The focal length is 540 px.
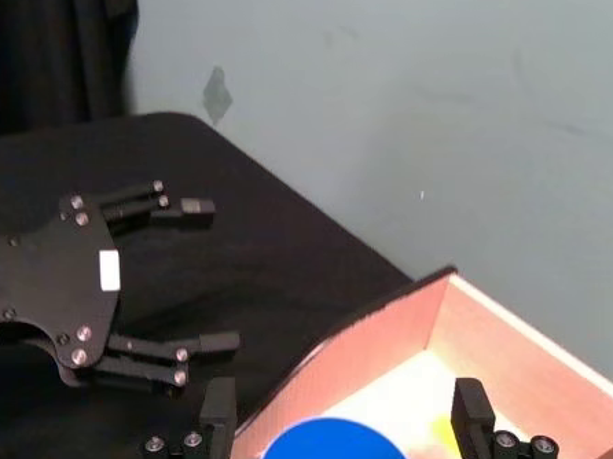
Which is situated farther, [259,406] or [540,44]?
[540,44]

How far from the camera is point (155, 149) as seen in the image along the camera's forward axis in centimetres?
63.9

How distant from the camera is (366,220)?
52.7 centimetres

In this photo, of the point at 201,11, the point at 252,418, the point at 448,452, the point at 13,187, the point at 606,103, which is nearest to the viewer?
the point at 252,418

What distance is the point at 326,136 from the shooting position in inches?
21.22

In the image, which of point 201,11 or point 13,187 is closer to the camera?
point 13,187

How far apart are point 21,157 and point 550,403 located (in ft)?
1.864

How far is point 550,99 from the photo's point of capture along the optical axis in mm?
349

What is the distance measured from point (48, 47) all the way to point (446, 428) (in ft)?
2.494

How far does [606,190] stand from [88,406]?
0.356 metres

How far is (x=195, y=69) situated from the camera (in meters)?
0.706

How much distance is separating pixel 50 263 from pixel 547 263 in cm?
32.1

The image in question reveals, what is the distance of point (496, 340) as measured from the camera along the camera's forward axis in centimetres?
26.0

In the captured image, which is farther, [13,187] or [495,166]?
[13,187]

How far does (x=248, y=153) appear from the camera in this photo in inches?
26.14

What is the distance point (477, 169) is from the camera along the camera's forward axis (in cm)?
40.9

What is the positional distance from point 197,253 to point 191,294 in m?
0.056

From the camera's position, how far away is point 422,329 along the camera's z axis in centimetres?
28.4

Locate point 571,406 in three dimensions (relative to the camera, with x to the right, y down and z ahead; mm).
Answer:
(117, 78, 236)

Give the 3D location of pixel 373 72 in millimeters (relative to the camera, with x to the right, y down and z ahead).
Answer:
(58, -136, 465)

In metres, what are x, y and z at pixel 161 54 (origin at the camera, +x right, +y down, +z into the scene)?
(-0.206, -0.250, 0.771)

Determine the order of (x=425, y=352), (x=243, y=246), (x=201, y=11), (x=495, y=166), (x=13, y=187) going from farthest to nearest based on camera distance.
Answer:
(x=201, y=11) > (x=13, y=187) > (x=243, y=246) > (x=495, y=166) > (x=425, y=352)

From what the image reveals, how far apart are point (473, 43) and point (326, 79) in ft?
0.549
